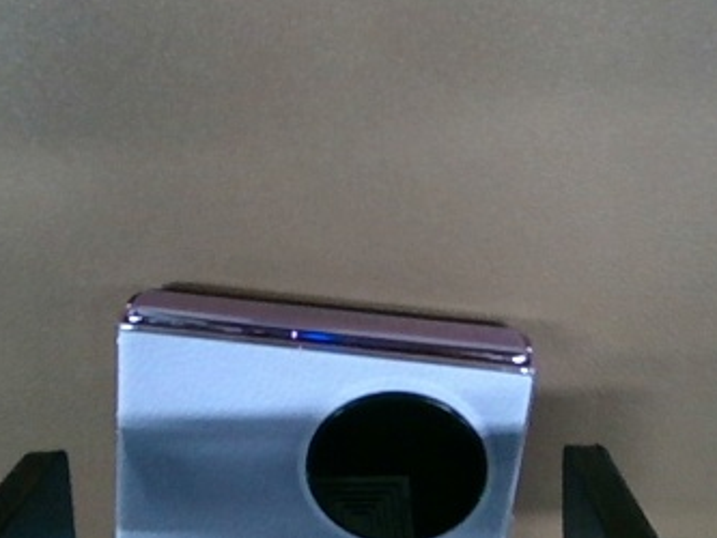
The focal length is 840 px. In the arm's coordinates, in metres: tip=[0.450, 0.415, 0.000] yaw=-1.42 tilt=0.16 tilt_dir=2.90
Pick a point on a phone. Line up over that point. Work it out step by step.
Phone: at (315, 485)
Where the gripper would land: (318, 463)
Offset right in the image ≈ 0.002 m
Offset up in the image ≈ 0.009 m (as if seen from straight overhead; perspective puts the point's pixel below the landing spot)
Image right, in the arm's axes = (cos(yaw), sin(yaw)) = (cos(-1.42), sin(-1.42)) = (0.150, -0.989)
Image up, in the arm's axes = (-sin(yaw), cos(yaw)) = (0.989, 0.150)
Move = offset right × image right + offset up × image up = 0.002 × (0.150, -0.989) + 0.009 × (0.989, 0.150) = (0.009, -0.001) m
New position = tip + move = (0.450, 0.415) + (0.009, -0.001) = (0.459, 0.414) m
Distance to move = √(0.009² + (-0.001)²) = 0.009 m
Lined up before the move (within 0.02 m)? 0.009 < 0.02, so yes
